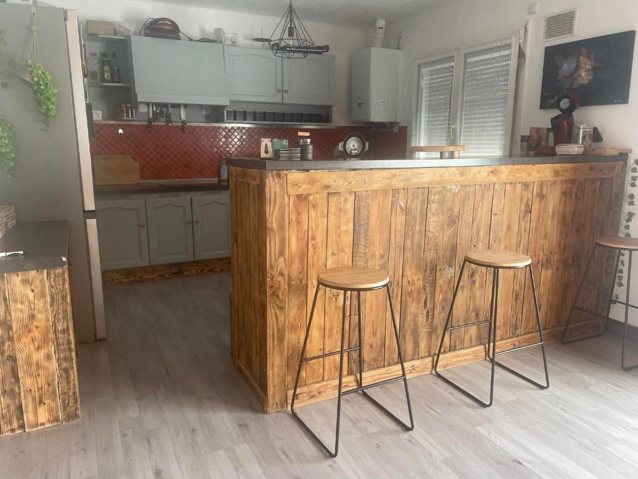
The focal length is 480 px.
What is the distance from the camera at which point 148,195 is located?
4515 millimetres

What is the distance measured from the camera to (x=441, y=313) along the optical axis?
2.81m

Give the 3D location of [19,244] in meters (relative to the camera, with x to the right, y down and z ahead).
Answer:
(-1.46, 0.02, 2.32)

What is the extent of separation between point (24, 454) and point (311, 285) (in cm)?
144

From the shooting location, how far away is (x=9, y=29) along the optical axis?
8.77 feet

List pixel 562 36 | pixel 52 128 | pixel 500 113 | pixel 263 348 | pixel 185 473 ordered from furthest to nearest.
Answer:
pixel 500 113 → pixel 562 36 → pixel 52 128 → pixel 263 348 → pixel 185 473

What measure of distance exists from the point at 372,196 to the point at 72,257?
6.37 feet

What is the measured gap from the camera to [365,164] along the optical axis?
7.62 feet

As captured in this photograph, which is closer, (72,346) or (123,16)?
(72,346)

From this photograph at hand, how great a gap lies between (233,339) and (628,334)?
8.96 feet

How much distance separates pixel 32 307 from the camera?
2.11 m

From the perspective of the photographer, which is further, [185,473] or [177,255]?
[177,255]

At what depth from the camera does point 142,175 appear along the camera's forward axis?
5.02m

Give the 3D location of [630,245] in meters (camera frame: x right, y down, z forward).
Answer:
(1.86, 0.04, 2.85)

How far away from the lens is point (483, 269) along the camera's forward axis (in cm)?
290

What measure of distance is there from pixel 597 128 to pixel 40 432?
3.88 meters

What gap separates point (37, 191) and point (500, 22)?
3942 millimetres

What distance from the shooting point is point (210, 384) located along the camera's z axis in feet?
8.72

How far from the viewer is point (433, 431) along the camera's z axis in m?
2.25

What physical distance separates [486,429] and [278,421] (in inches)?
39.3

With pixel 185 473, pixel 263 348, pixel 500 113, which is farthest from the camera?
pixel 500 113

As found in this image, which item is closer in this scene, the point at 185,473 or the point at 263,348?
the point at 185,473

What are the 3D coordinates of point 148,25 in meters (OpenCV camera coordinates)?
(-1.64, -2.06, 4.60)
